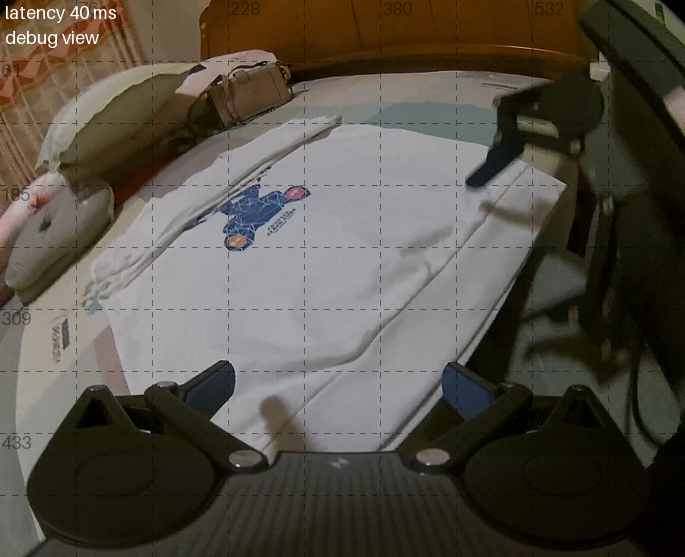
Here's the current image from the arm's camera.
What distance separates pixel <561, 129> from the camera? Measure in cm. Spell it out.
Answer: Fourteen centimetres
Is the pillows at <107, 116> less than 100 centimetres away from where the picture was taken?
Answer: Yes
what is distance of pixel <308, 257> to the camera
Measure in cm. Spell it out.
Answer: Twenty-five centimetres
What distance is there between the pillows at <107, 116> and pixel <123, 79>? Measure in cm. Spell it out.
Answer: Eleven centimetres
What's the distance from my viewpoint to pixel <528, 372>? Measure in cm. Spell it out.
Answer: Sixteen centimetres
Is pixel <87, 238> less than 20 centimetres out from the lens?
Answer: No
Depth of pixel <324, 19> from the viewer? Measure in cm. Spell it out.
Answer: Seventy-six centimetres
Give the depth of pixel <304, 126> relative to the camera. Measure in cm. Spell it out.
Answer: Forty-seven centimetres
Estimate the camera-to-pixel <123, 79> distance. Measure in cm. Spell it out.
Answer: Forty-nine centimetres
